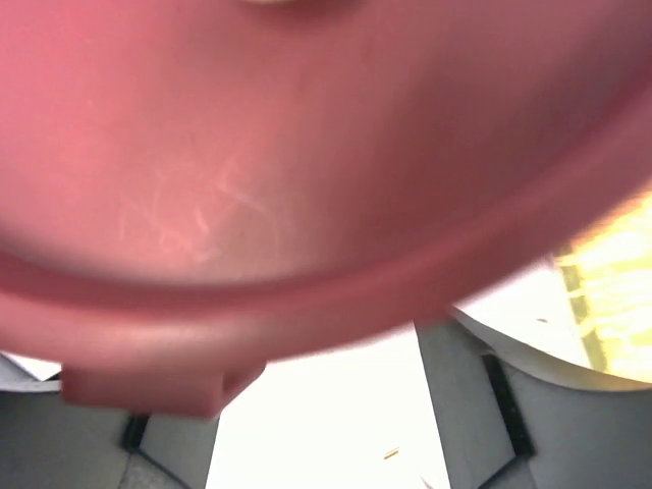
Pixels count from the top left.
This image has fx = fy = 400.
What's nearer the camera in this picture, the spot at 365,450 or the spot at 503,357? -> the spot at 503,357
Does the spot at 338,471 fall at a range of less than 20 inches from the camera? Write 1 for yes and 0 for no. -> 1
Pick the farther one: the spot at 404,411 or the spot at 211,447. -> the spot at 404,411
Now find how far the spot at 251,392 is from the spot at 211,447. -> 4.1 inches
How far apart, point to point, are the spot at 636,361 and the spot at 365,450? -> 5.4 inches
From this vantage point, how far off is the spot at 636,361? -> 7.3 inches
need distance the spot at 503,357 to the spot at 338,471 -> 6.4 inches
